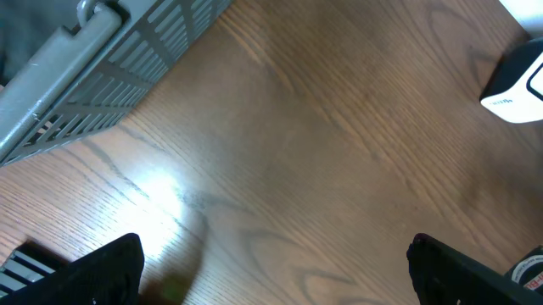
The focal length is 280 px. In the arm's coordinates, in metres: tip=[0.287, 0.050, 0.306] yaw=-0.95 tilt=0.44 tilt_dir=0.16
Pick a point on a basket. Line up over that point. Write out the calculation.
Basket: pixel (101, 76)
Going straight down, the gripper lands at: (227, 161)
Offset right in the image ≈ -0.092 m
Offset up in the image ≈ 0.077 m
Image right, in the arm's axes = (cos(yaw), sin(yaw)) = (cos(-0.95), sin(-0.95)) = (0.582, -0.813)
Image up, in the arm's axes = (-sin(yaw), cos(yaw)) = (0.813, 0.582)
Move = offset right * image right + offset up * image up = -0.092 * (0.582, -0.813) + 0.077 * (0.813, 0.582) = (0.009, 0.120) m
New position = tip + move = (0.287, 0.050) + (0.009, 0.120) = (0.296, 0.170) m
Distance to move = sqrt(0.009^2 + 0.120^2) = 0.120 m
Lined up already (within 0.02 m)? 0.120 >= 0.02, so no
